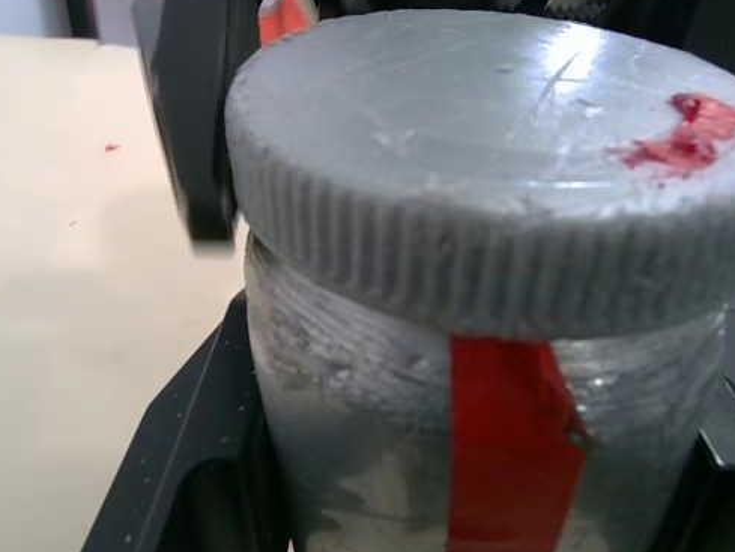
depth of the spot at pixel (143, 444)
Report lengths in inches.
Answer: 2.4 in.
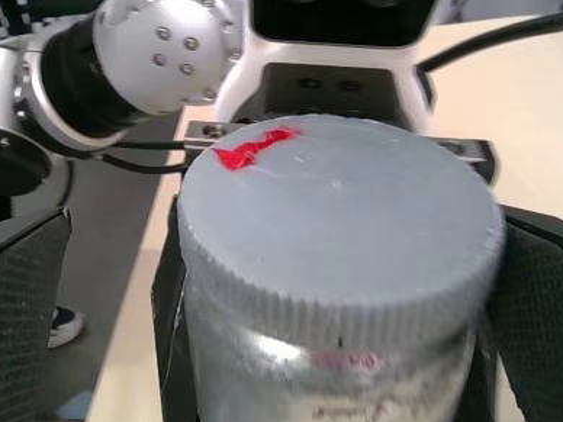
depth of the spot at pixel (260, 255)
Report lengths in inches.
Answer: 2.9 in.
